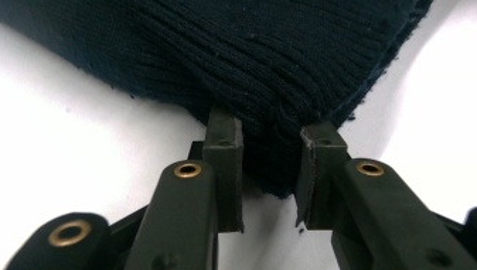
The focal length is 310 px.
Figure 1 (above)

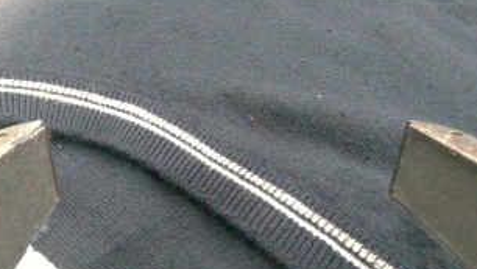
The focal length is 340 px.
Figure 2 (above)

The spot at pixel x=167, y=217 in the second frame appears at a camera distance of twelve centimetres.
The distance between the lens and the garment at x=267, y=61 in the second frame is nineteen centimetres.
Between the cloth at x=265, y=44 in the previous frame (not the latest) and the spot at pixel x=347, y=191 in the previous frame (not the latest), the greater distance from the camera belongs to the cloth at x=265, y=44 in the previous frame (not the latest).
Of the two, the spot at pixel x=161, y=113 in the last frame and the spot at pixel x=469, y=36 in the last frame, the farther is the spot at pixel x=469, y=36 in the last frame.
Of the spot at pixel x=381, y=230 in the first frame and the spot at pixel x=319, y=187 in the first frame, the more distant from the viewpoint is the spot at pixel x=319, y=187 in the first frame.
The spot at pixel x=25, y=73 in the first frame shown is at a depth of fourteen centimetres.
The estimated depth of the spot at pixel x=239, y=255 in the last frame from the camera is eleven centimetres.
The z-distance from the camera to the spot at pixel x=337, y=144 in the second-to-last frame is nine centimetres.
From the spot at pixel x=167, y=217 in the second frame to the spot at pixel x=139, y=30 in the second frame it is twelve centimetres.
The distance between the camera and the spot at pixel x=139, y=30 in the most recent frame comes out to nineteen centimetres.
